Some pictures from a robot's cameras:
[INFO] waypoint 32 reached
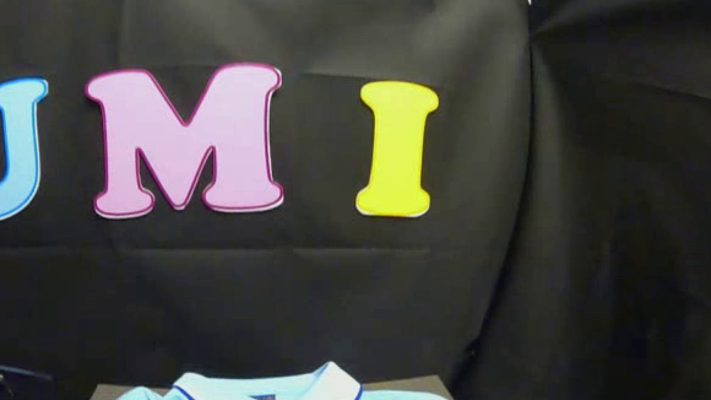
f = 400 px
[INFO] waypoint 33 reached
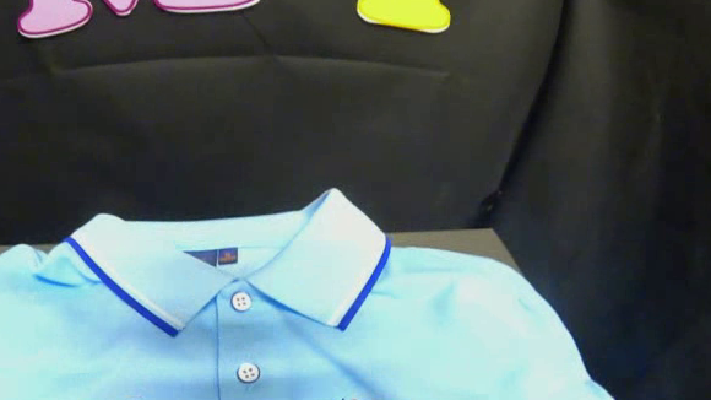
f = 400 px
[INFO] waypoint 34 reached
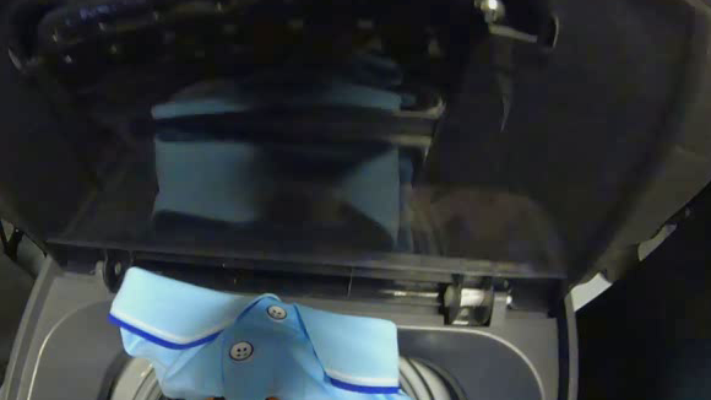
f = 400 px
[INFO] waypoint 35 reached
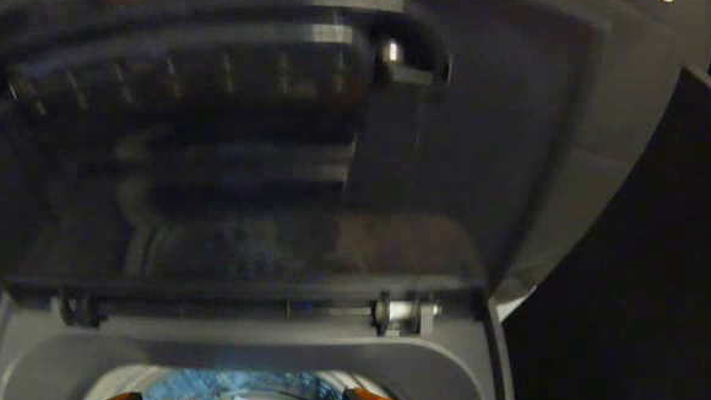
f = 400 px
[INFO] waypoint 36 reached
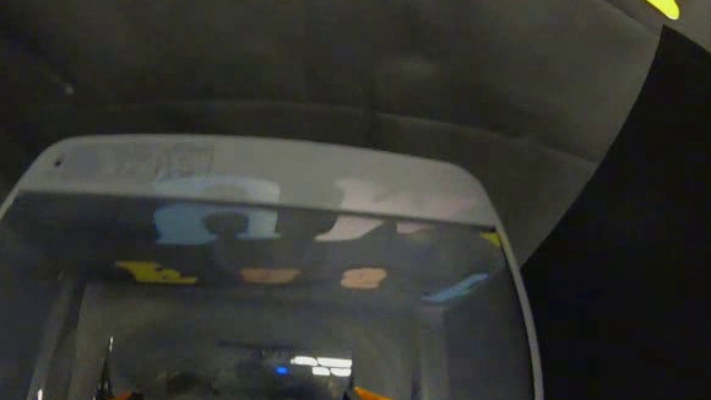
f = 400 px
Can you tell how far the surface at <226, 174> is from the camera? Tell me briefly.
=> Estimated at 0.243 m.
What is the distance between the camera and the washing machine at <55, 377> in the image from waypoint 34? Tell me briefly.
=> It's 0.202 m away.
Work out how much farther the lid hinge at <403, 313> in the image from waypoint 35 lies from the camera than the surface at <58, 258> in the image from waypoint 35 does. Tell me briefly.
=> Close to 0.062 m.
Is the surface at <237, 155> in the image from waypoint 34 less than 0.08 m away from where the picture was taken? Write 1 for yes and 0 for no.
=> 0
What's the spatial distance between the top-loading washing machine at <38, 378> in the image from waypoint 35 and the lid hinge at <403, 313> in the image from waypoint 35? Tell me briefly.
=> Around 0.281 m.
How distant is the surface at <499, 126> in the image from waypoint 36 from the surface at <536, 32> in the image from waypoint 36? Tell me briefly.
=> Around 0.202 m.
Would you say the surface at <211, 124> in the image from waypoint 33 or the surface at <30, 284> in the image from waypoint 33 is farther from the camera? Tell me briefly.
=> I think the surface at <211, 124> in the image from waypoint 33.
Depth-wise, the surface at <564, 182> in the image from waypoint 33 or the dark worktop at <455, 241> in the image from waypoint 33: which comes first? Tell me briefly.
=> Should be the dark worktop at <455, 241> in the image from waypoint 33.
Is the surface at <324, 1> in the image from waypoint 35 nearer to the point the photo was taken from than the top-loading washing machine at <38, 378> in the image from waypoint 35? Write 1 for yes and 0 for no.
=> 1
